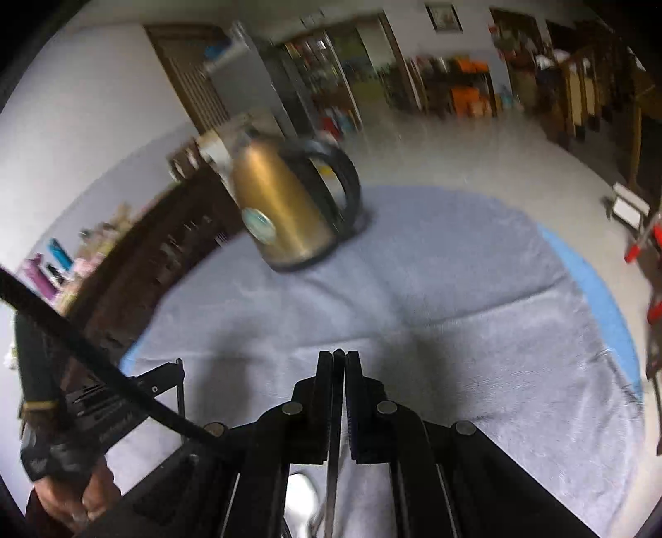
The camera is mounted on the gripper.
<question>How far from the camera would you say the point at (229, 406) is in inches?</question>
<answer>11.1 in</answer>
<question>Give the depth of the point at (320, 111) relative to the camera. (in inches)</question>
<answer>130.8 in</answer>
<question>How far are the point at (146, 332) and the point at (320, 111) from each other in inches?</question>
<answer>162.9 in</answer>
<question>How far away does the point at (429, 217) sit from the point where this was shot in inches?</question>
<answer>15.4 in</answer>
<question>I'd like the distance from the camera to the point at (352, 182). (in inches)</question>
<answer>12.4 in</answer>
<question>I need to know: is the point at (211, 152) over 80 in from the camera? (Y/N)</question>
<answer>N</answer>
